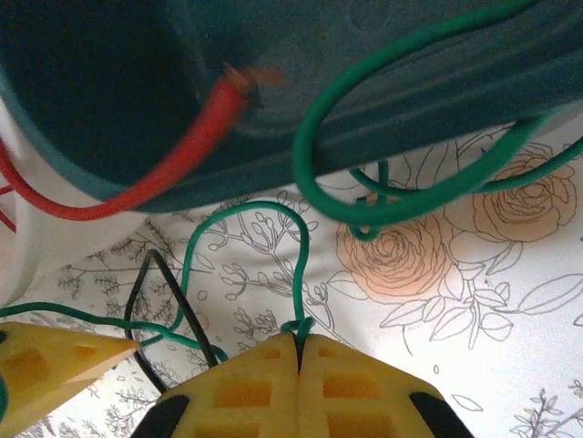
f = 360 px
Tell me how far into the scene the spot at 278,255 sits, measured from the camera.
About 14.1 centimetres
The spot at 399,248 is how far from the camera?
About 12.1 centimetres
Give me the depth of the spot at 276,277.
About 14.4 centimetres
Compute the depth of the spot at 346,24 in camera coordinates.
About 11.0 centimetres
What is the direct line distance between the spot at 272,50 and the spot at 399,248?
About 8.0 centimetres
